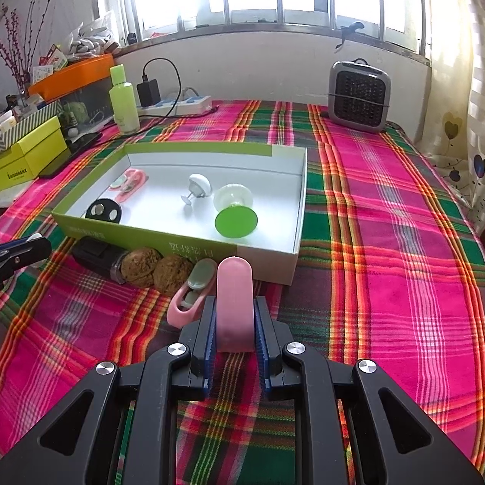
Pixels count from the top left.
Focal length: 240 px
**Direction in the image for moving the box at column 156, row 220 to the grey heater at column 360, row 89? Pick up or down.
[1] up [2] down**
1

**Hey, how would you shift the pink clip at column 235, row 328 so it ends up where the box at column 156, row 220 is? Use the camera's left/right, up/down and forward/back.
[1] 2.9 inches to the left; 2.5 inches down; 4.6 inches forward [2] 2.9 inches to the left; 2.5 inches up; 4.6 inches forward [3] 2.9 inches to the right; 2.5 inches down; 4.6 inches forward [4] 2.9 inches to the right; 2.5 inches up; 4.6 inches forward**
2

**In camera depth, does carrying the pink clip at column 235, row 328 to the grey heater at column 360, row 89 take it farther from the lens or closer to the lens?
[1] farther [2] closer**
1

